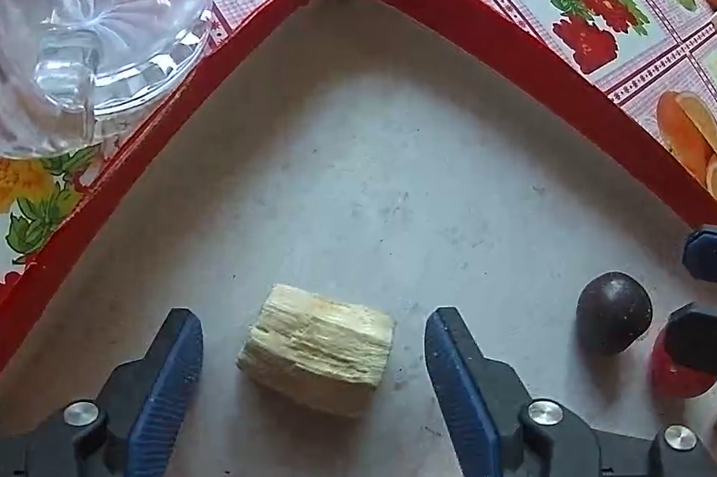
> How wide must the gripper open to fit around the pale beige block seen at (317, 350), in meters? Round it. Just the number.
0.03
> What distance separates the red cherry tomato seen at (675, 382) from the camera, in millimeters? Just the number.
127
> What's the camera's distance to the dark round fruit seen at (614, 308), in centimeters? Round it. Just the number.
13
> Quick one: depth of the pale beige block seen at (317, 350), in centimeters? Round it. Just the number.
11
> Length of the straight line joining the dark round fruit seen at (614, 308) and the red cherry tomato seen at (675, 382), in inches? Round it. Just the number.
2
